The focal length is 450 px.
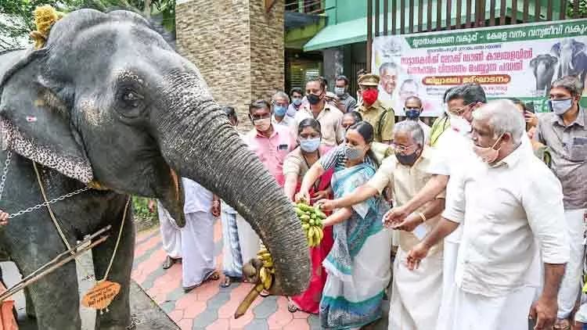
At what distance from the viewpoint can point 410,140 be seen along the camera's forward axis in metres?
3.12

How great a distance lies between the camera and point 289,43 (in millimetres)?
12492

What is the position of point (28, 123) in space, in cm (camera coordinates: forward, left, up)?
(196, 115, 18)

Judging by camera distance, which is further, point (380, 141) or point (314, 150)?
point (380, 141)

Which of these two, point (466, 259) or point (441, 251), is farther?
point (441, 251)

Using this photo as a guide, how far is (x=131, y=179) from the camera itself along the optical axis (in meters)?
1.91

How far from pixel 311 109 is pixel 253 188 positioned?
166 inches

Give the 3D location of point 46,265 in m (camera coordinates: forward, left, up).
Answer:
(2.06, 1.12, -0.46)

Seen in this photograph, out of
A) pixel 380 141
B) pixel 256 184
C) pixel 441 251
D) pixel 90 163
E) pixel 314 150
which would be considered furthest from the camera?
pixel 380 141

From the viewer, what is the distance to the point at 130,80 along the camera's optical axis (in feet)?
5.74

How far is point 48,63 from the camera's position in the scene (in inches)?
77.9

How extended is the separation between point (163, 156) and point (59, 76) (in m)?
0.64

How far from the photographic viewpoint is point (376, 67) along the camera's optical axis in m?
6.32

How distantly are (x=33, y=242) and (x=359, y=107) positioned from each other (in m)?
4.19

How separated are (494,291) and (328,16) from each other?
9.72 metres

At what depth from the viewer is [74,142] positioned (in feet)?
6.48

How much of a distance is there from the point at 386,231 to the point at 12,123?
2.64 meters

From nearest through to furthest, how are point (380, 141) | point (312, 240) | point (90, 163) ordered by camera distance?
point (90, 163), point (312, 240), point (380, 141)

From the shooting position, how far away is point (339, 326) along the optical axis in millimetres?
3607

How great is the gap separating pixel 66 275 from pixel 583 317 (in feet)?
10.7

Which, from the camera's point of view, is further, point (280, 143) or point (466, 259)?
point (280, 143)

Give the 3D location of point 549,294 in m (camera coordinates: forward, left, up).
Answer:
(2.28, -1.29, -0.65)

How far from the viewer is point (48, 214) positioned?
210 centimetres
